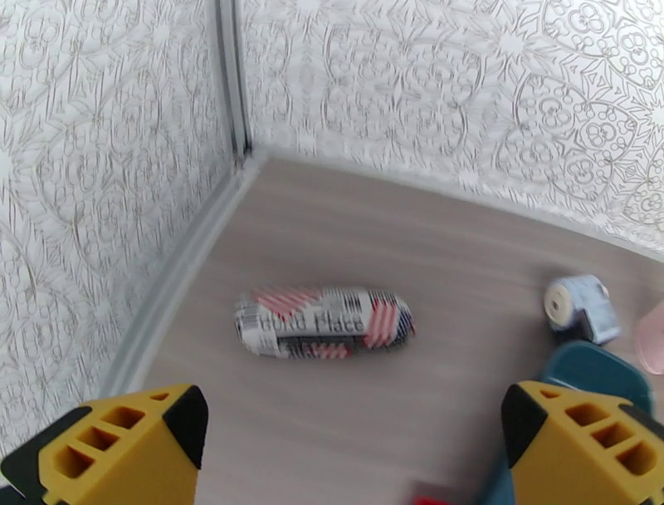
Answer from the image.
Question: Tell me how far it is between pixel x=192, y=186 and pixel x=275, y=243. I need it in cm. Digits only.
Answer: 16.1

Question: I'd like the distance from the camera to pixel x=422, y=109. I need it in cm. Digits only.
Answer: 39.9

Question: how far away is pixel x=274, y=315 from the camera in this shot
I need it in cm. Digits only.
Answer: 28.6

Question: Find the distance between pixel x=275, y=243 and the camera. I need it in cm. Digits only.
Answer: 38.1

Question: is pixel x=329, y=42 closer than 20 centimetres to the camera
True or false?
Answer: False

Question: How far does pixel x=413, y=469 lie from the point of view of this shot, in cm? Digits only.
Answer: 24.4

